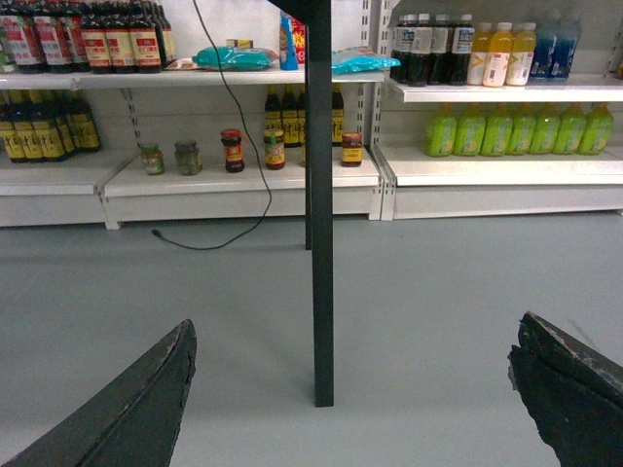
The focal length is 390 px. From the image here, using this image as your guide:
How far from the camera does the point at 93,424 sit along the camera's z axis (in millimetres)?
66

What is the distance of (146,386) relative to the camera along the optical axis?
7.4cm

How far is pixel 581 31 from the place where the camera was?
4.842 ft

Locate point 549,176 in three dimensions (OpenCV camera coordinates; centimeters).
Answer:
(78.6, -21.7, 132.5)

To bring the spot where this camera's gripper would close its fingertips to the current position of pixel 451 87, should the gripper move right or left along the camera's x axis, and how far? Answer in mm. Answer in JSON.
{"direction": "right", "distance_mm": 430}

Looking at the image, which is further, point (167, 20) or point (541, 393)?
point (167, 20)

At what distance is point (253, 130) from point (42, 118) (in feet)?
2.419

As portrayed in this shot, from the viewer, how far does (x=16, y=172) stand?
4.422 feet

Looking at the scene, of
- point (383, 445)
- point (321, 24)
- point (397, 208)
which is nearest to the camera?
point (321, 24)

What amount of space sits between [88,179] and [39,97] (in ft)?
1.177

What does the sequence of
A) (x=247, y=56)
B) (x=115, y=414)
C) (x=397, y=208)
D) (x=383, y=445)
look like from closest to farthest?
(x=115, y=414) → (x=383, y=445) → (x=247, y=56) → (x=397, y=208)

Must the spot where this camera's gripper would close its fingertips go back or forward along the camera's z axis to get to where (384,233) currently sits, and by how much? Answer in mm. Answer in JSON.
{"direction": "forward", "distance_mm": 1234}

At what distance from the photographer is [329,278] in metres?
0.679

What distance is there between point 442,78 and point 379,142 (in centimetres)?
37.6

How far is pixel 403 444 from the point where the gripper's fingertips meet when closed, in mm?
689

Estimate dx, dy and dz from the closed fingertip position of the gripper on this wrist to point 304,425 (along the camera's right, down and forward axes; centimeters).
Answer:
(-3.6, 32.0, 61.7)

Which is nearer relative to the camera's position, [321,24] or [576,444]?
[576,444]

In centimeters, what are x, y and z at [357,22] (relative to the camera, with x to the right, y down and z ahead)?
(14.3, -80.0, 143.1)

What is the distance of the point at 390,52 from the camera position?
1477 millimetres

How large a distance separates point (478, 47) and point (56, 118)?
1.491 m

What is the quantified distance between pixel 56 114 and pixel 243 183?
0.765 m

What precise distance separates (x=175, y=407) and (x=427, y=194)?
1.343 m

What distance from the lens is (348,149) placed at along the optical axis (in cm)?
133.4

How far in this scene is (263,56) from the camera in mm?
1176

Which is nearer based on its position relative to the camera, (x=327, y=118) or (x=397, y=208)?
(x=327, y=118)

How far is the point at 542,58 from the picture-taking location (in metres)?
1.394

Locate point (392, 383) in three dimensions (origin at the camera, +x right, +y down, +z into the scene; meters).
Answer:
(0.151, 0.293, 0.794)
